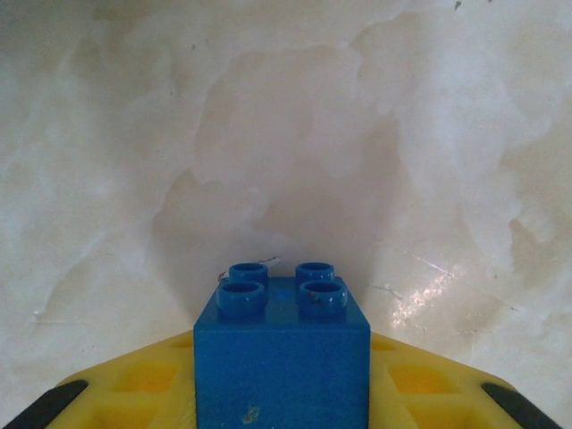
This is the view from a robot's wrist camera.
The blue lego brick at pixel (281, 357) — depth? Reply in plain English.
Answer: The range from the camera to the blue lego brick at pixel (281, 357) is 2.5 inches.
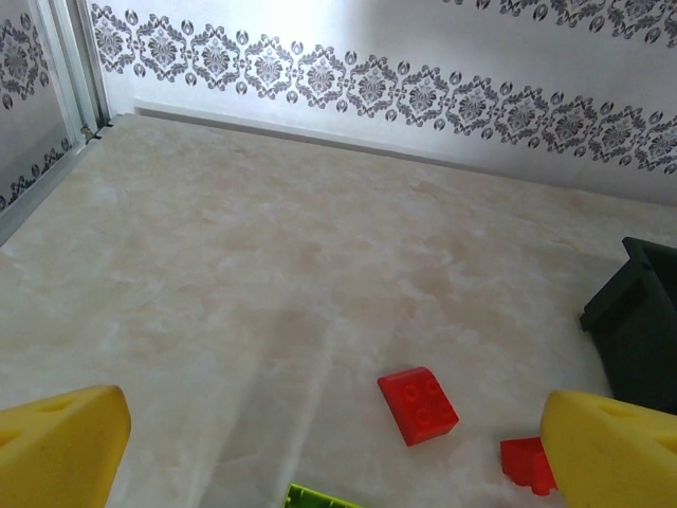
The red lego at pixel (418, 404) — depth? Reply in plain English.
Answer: The range from the camera to the red lego at pixel (418, 404) is 10.2 inches.
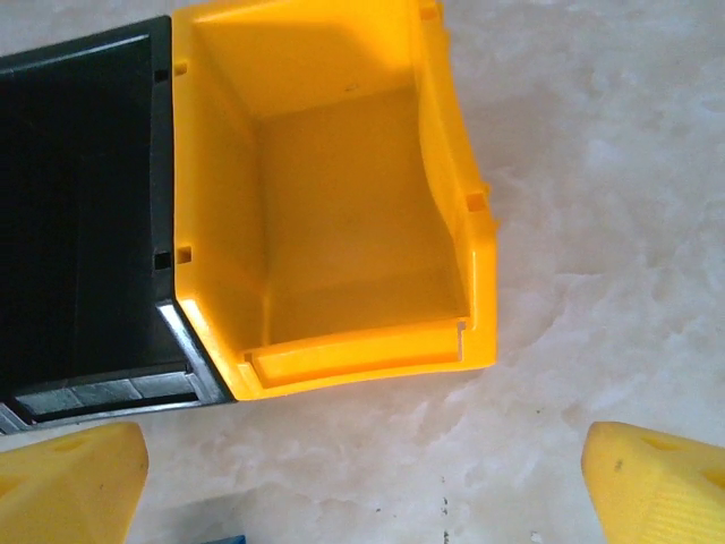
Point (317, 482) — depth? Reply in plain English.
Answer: The range from the camera to point (317, 482) is 8.7 inches.
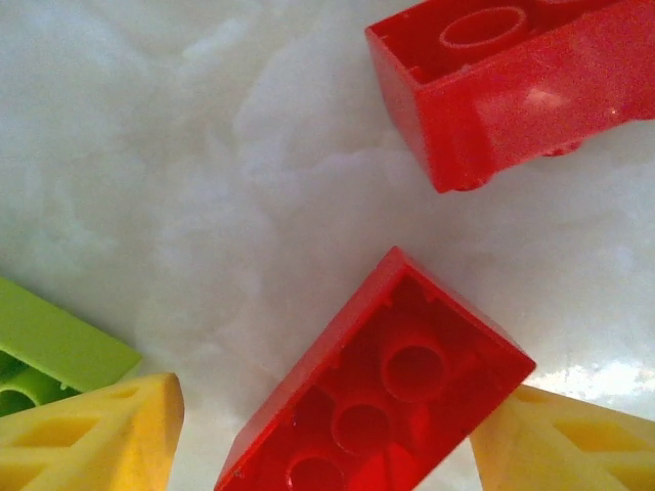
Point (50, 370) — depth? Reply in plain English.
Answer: The range from the camera to point (50, 370) is 3.3 inches.
